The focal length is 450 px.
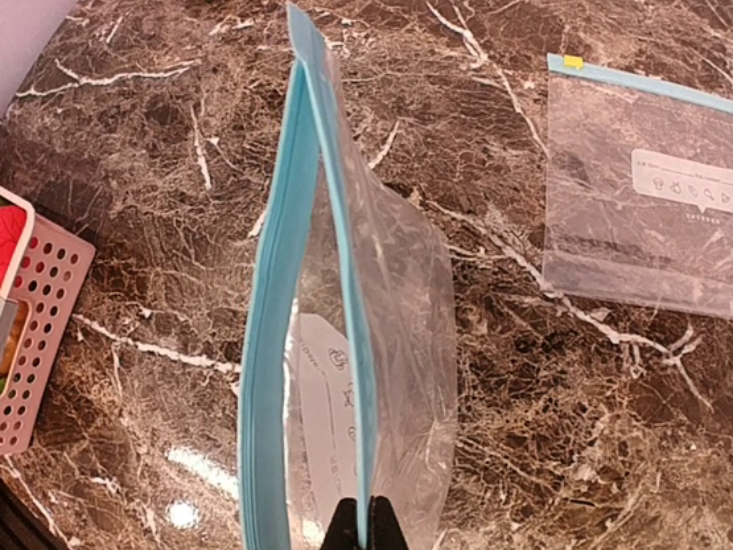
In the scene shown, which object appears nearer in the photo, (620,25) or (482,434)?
(482,434)

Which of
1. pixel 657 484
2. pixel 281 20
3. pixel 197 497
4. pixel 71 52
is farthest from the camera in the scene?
pixel 71 52

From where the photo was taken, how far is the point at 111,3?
16.16 inches

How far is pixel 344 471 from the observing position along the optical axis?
0.824ft

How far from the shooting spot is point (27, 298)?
0.252 m

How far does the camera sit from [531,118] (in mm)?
287

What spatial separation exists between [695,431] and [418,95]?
294 mm

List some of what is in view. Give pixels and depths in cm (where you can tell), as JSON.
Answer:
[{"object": "pink basket", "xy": [32, 312], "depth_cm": 26.0}, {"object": "clear zip-top bag", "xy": [395, 365]}]

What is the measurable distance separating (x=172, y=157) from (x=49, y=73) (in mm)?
267

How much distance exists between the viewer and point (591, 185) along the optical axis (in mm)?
269

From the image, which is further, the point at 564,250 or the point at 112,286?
the point at 112,286

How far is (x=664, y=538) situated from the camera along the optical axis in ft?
0.683

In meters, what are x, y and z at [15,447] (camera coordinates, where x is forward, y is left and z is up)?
(0.277, 0.291, -0.141)

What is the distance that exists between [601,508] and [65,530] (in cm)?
39.8

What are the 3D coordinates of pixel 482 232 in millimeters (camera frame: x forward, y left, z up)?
(274, -72, 27)

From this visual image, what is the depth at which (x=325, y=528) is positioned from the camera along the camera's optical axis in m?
0.244

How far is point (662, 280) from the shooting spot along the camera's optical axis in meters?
0.247

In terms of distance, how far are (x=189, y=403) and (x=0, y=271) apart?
161 millimetres
